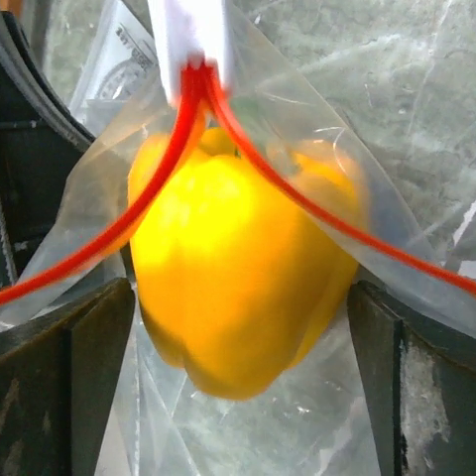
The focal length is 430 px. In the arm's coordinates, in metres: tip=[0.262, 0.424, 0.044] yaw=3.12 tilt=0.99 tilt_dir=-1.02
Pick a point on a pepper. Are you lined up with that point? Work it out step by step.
Pepper: at (244, 273)
Where the gripper would land, going straight down: (240, 290)
Offset right in the picture ~ 0.023 m
Offset up in the picture ~ 0.011 m
Picture right, in the arm's axes = (cos(yaw), sin(yaw)) = (cos(3.12), sin(3.12)) = (-1.000, 0.022)
Picture up, in the arm's axes = (-sin(yaw), cos(yaw)) = (-0.022, -1.000)
Move = offset right * picture right + offset up * picture up = 0.023 * (-1.000, 0.022) + 0.011 * (-0.022, -1.000) = (-0.023, -0.010) m
Target = tip + move = (0.262, 0.424) + (-0.023, -0.010) = (0.239, 0.414) m
Distance to move = sqrt((-0.023)**2 + (-0.010)**2) = 0.025 m
Lined up (within 0.02 m)? 0.025 >= 0.02, so no
